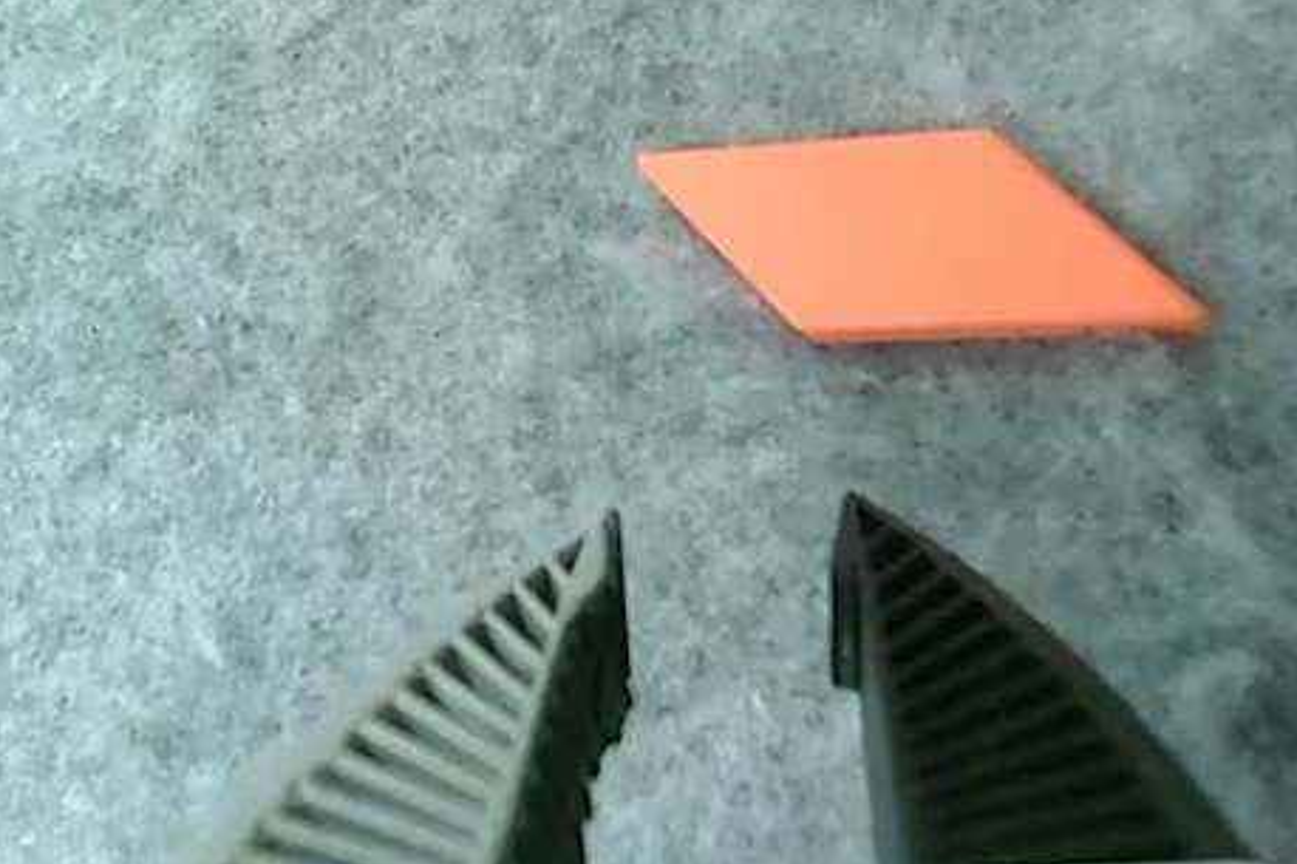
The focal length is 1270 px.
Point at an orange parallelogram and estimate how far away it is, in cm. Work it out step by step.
Pixel: (921, 239)
Opposite edges: (920, 132), (925, 341)
Apparent size = √((925 - 920)² + (341 - 132)²) = 209 px
Real size ≈ 2.5 cm
Distance from the camera = focal length × real size / apparent size = 1270 × 2.5 / 209 = 15.2 cm
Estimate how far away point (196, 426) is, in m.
0.188
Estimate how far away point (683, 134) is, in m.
0.170
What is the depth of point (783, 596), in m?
0.155
